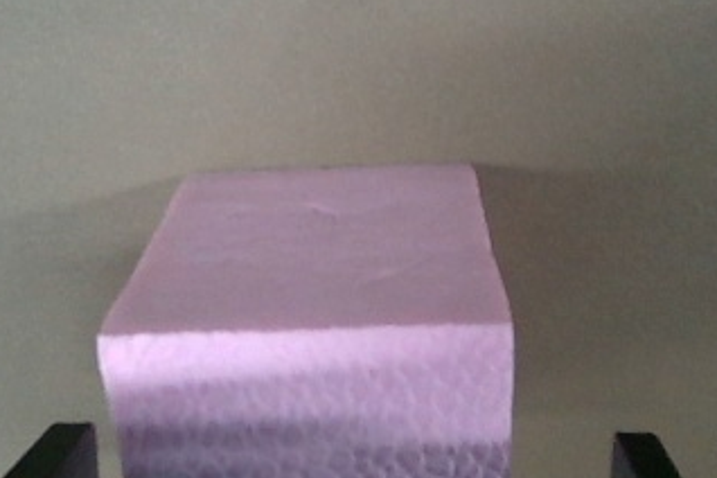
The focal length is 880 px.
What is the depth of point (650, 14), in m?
0.172
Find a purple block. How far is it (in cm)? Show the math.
Pixel: (305, 343)
Opposite edges: (110, 408), (509, 395)
Span in the image = √((509 − 110)² + (408 − 395)²) = 399 px
Real span ≈ 5.8 cm
Distance from the camera = focal length × real span / span in the image = 880 × 5.8 / 399 = 12.8 cm
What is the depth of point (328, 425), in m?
0.129
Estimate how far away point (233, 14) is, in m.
0.170
